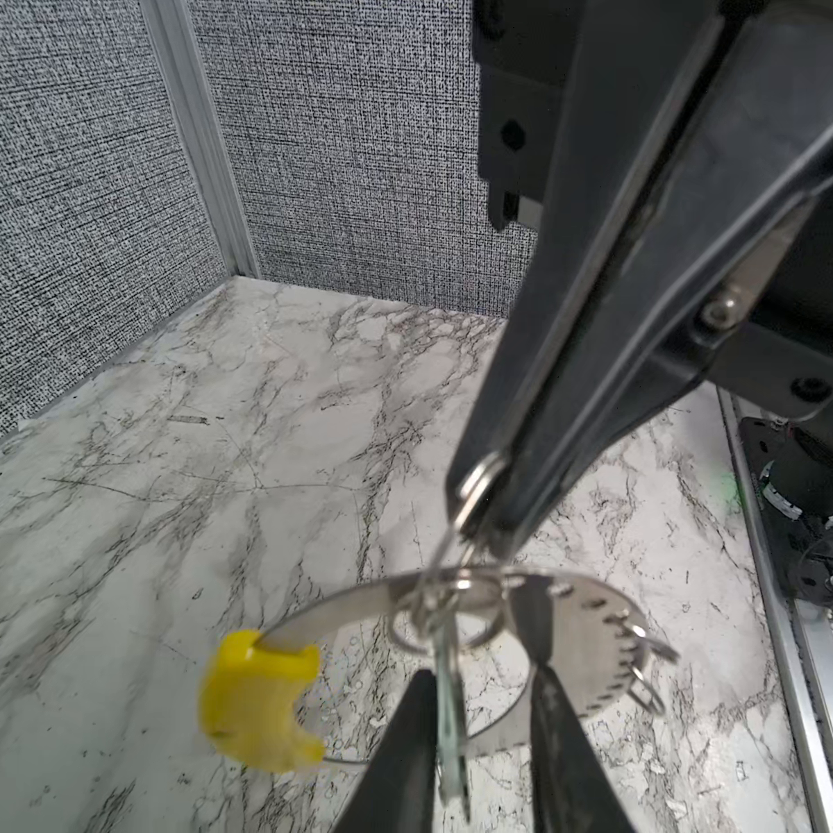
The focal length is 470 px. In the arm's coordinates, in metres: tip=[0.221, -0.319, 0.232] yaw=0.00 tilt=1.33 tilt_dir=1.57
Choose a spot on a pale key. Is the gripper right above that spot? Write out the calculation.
Pale key: pixel (451, 720)
Spot straight below the gripper: (476, 698)
Offset right in the image: about -0.005 m
Offset up in the image: about -0.008 m
Image right, in the arm's axes = (cos(yaw), sin(yaw)) = (cos(0.00), sin(0.00)) = (1.000, 0.000)
Image up, in the arm's axes = (-sin(yaw), cos(yaw)) = (0.000, 1.000)
Move = offset right * image right + offset up * image up = -0.005 * (1.000, 0.000) + (-0.008) * (0.000, 1.000) = (-0.005, -0.008) m
New position = tip + move = (0.221, -0.319) + (-0.005, -0.008) = (0.216, -0.327) m
Length of the move = sqrt((-0.005)^2 + (-0.008)^2) = 0.009 m
Lined up (within 0.02 m)? 0.009 < 0.02, so yes
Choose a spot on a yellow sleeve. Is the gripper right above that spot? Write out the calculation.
Yellow sleeve: pixel (257, 699)
Spot straight below the gripper: (476, 698)
Offset right in the image: about -0.049 m
Offset up in the image: about 0.004 m
Image right, in the arm's axes = (cos(yaw), sin(yaw)) = (cos(0.00), sin(0.00)) = (1.000, 0.000)
Image up, in the arm's axes = (-sin(yaw), cos(yaw)) = (0.000, 1.000)
Move = offset right * image right + offset up * image up = -0.049 * (1.000, 0.000) + 0.004 * (0.000, 1.000) = (-0.049, 0.004) m
New position = tip + move = (0.221, -0.319) + (-0.049, 0.004) = (0.172, -0.315) m
Length of the move = sqrt((-0.049)^2 + 0.004^2) = 0.049 m
Lined up (within 0.02 m)? 0.049 >= 0.02, so no
